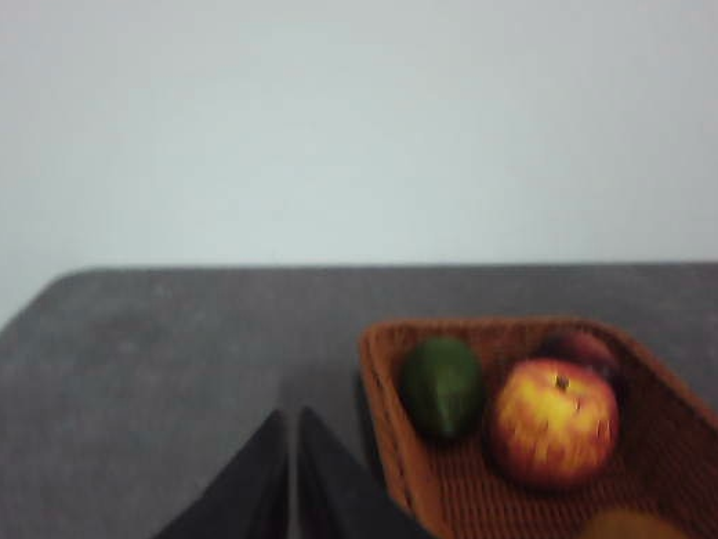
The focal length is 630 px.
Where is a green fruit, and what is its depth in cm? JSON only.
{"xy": [442, 386], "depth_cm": 39.9}
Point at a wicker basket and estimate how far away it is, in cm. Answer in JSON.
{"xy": [671, 441], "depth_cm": 37.4}
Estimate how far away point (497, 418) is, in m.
0.37
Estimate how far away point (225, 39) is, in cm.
66.0
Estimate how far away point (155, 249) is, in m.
0.75
